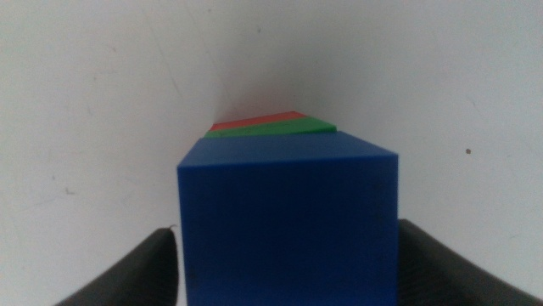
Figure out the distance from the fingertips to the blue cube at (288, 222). approx. 35mm
